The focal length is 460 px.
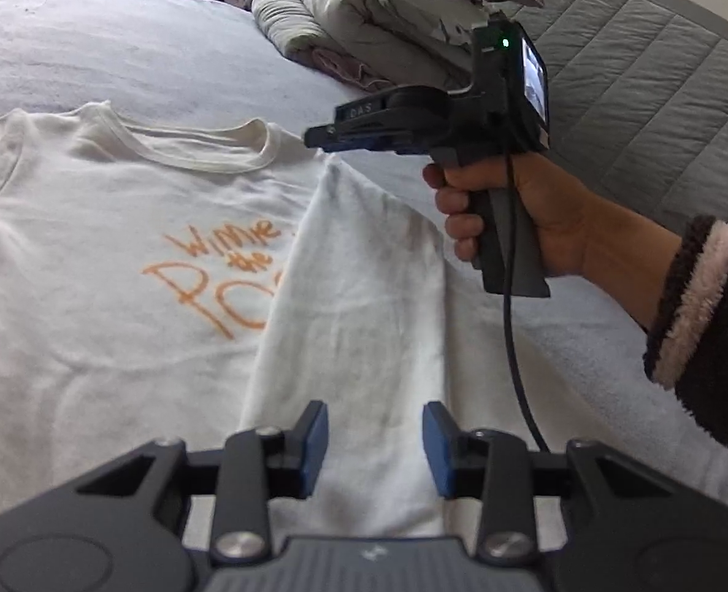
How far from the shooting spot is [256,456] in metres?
0.089

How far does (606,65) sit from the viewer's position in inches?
35.79

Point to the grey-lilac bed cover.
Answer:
[41,30]

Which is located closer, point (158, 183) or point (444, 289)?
point (158, 183)

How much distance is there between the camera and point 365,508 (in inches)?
6.37

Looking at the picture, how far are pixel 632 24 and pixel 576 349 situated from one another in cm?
101.4

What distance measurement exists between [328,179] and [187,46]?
1.411 ft

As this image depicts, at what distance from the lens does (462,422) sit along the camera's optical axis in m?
0.227

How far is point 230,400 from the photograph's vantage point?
6.74 inches

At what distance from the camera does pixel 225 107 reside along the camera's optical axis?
0.451 metres

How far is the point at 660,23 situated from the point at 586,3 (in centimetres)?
23.2

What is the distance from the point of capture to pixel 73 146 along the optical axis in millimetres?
249

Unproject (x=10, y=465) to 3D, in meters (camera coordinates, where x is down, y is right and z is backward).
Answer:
(0.050, -0.107, -0.100)

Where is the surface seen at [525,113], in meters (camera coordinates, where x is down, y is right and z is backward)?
(-0.117, 0.103, -0.263)

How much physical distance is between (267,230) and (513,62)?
0.190 metres

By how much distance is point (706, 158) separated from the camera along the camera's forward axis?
2.378 ft

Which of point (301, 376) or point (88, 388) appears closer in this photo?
point (88, 388)
